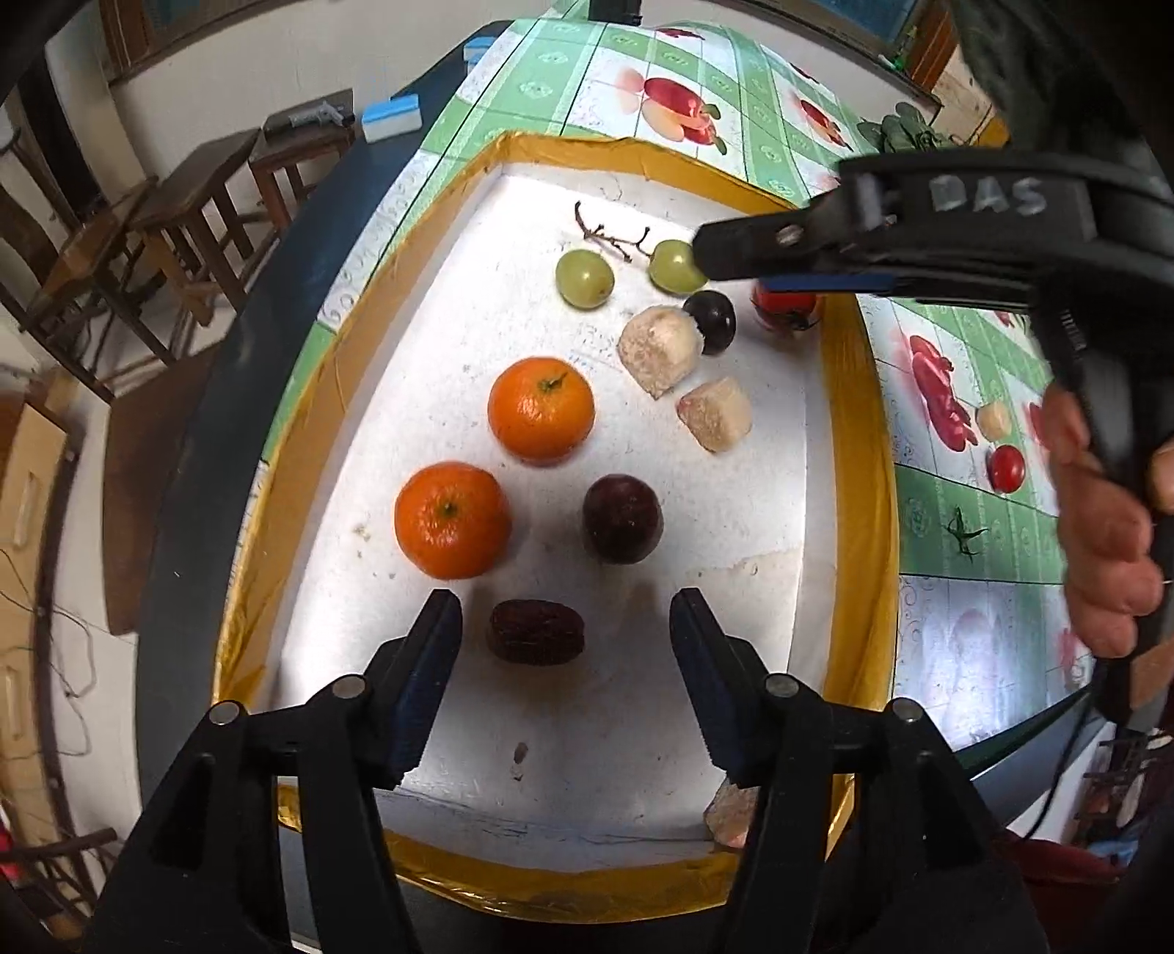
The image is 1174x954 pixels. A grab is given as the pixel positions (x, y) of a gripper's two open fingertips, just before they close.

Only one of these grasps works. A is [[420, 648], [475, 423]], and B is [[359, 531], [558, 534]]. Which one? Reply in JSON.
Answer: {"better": "B", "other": "blocked"}

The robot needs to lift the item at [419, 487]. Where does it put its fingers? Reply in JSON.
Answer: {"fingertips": [[380, 522], [535, 538]]}

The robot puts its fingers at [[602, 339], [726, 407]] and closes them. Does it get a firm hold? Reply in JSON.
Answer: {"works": false, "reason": "blocked"}

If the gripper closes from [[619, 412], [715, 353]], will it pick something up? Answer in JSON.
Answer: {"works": true}

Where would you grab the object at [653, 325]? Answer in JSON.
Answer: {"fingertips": [[612, 307], [712, 412]]}

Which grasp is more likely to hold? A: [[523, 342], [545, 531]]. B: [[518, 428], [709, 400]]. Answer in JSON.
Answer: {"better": "A", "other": "finger_hits_object"}

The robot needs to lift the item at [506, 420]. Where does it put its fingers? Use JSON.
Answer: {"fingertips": [[461, 415], [616, 440]]}

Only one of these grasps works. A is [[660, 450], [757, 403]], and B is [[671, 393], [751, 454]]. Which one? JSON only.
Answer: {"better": "A", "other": "blocked"}

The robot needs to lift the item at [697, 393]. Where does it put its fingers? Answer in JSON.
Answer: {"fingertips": [[660, 449], [756, 403]]}

